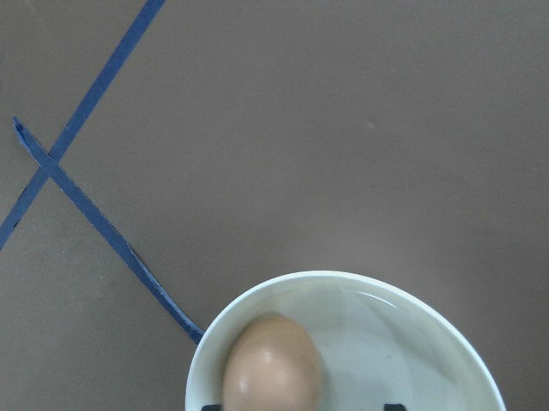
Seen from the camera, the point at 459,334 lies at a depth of 17.6 centimetres.
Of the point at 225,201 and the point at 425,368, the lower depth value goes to the point at 425,368.
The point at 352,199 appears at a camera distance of 19.2 centimetres.
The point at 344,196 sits 19.3 centimetres from the camera.
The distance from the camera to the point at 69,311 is 24.9 centimetres.
